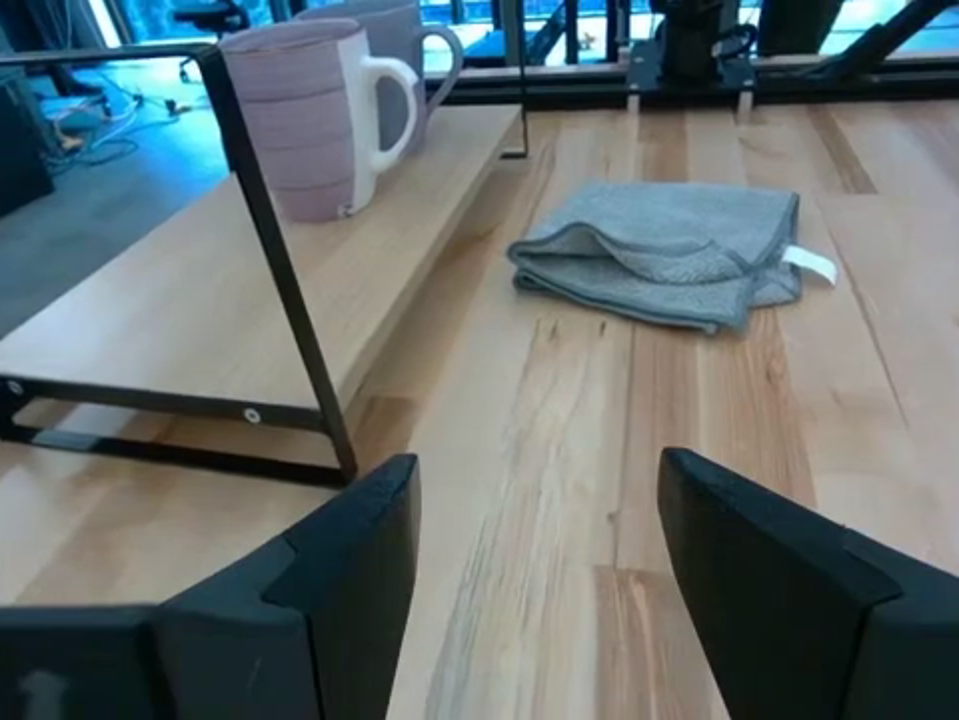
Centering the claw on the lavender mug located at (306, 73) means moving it 0.10 m to the left and 0.09 m up.
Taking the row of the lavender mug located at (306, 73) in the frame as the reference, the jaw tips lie below it.
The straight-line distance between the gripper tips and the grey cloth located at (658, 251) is 0.30 m.
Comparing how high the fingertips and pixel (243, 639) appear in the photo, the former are higher.
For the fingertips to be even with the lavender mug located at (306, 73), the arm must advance 0.28 m.
